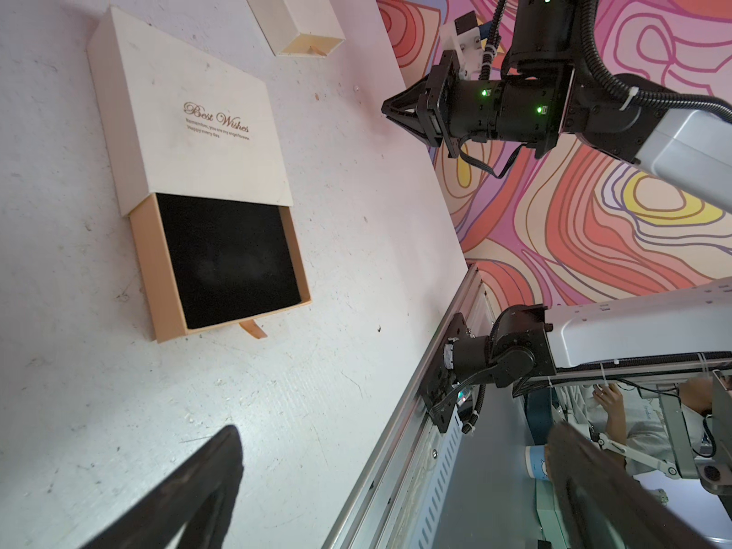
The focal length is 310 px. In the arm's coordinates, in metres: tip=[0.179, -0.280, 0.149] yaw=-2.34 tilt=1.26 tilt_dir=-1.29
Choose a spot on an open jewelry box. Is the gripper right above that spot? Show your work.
Open jewelry box: at (193, 109)
Going straight down, the gripper lands at: (173, 445)
Gap right in the image ≈ -0.057 m (as if seen from straight overhead; perspective puts the point's pixel right of the landing spot)
Gap up in the image ≈ 0.159 m
Image right, in the arm's axes = (cos(yaw), sin(yaw)) = (cos(-2.34), sin(-2.34)) = (-0.696, -0.718)
Image up, in the arm's axes = (-sin(yaw), cos(yaw)) = (0.718, -0.696)
Move = gap right × image right + gap up × image up = -0.057 × (-0.696, -0.718) + 0.159 × (0.718, -0.696) = (0.154, -0.070) m
Target = tip + move = (0.179, -0.280) + (0.154, -0.070) = (0.333, -0.350) m
Length of the move = √(0.154² + (-0.070)²) = 0.169 m
Lined up (within 0.02 m)? 0.169 ≥ 0.02, so no
